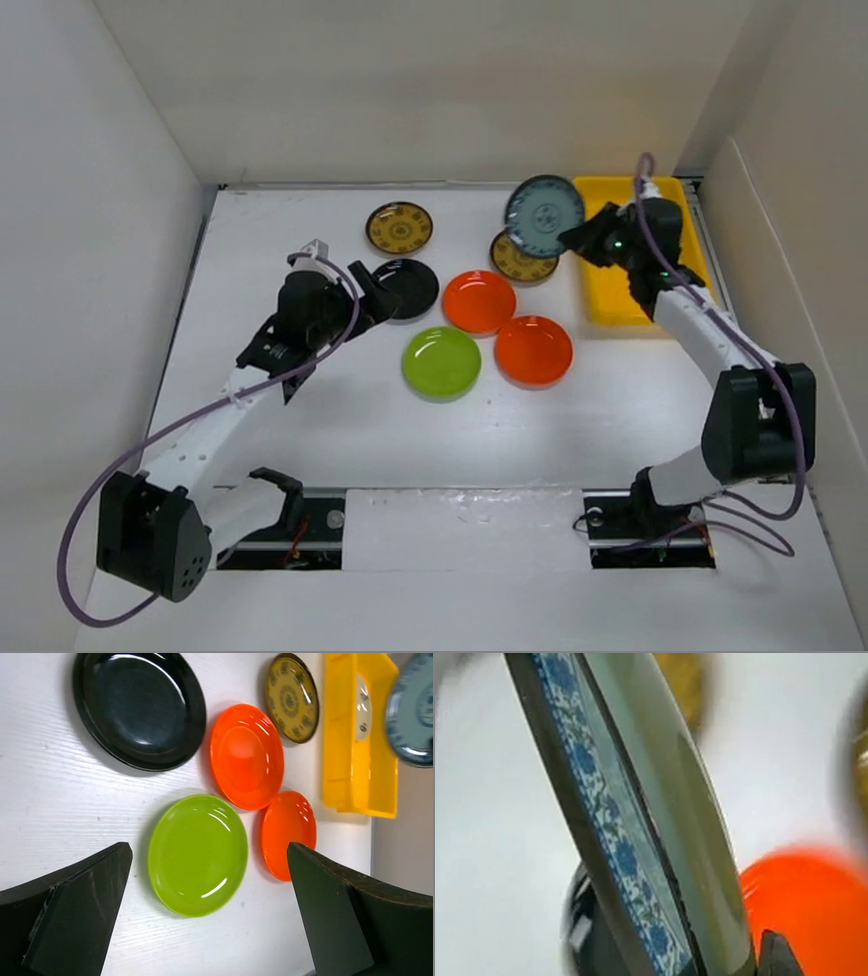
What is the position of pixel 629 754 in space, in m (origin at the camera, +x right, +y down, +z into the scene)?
(-0.003, -0.009, 0.101)

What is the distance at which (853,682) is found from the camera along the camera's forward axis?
1.249ft

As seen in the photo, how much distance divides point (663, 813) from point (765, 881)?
0.975ft

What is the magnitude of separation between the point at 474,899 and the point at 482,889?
0.060 ft

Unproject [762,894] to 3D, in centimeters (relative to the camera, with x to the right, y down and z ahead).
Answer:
(6.6, 4.8, 39.1)

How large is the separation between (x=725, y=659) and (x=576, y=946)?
9.86 inches

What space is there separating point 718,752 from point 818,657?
3.78 inches

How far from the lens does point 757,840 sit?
1.365 feet

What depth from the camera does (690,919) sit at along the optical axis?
10.4 centimetres

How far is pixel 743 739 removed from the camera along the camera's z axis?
0.445 m

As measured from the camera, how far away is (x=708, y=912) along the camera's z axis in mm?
103

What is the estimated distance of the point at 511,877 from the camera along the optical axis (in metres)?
0.660

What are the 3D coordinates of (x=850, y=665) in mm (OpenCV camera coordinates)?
(116, -88, 385)

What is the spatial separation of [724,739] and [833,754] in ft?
0.322

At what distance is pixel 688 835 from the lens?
0.103 meters

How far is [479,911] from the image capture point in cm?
69.8

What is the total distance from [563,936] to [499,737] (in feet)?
0.851

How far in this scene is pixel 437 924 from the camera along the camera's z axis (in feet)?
2.531
